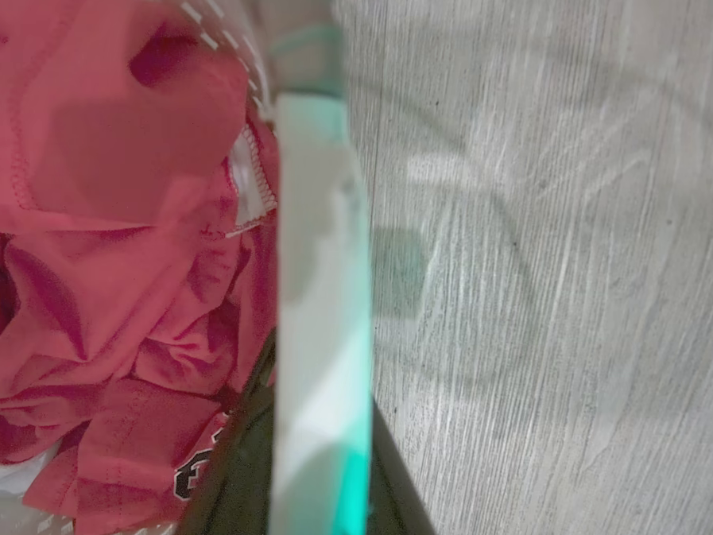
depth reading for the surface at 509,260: 8.4 inches
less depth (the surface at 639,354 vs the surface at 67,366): the surface at 67,366
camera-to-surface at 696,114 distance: 7.6 inches
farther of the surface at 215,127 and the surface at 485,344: the surface at 485,344
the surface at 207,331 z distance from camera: 7.0 inches
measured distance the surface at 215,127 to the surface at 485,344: 6.9 inches
